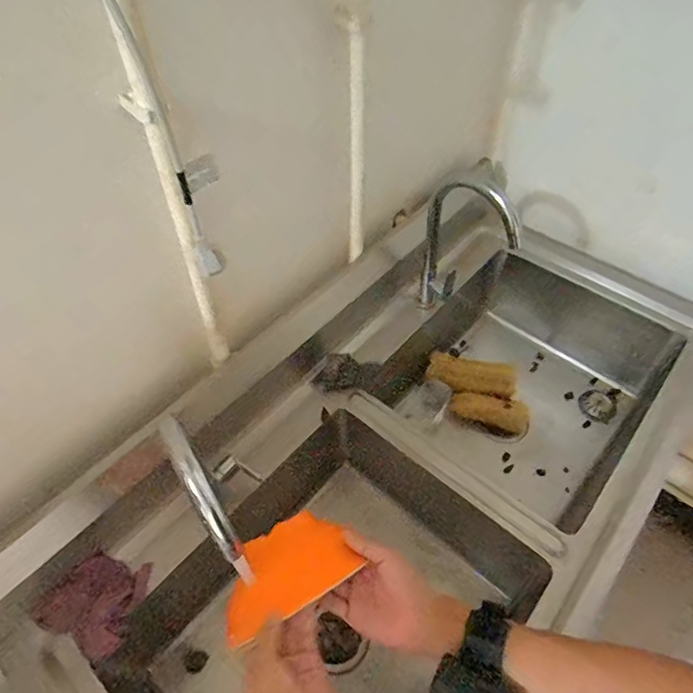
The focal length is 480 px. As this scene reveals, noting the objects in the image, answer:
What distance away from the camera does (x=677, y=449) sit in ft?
4.109

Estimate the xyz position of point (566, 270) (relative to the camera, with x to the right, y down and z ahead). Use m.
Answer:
(0.466, -0.162, 1.026)

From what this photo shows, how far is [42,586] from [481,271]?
1.018m

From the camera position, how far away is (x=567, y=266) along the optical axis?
102.7 centimetres

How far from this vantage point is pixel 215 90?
0.744 meters

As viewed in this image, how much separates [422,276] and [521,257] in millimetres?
275

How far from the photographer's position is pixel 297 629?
484mm

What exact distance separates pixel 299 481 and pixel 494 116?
2.807ft

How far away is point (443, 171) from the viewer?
106.4cm

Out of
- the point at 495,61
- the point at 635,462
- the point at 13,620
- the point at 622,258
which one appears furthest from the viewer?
the point at 635,462

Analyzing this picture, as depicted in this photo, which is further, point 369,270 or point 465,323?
point 465,323

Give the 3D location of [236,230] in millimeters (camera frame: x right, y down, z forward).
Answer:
(-201, -212, 885)

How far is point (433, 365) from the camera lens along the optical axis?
1.079m

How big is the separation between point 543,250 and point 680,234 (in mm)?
247

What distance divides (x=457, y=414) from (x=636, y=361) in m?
0.400

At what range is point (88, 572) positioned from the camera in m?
0.667

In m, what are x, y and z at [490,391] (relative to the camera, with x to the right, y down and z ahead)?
(0.319, 0.099, 1.070)

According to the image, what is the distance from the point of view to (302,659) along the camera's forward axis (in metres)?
0.462

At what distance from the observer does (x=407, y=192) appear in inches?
42.13

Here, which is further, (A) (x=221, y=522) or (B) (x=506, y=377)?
(B) (x=506, y=377)

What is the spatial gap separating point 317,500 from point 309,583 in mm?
425

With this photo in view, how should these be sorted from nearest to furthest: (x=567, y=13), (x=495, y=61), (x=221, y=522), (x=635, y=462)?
(x=221, y=522), (x=567, y=13), (x=495, y=61), (x=635, y=462)

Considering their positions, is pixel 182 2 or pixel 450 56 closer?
pixel 182 2
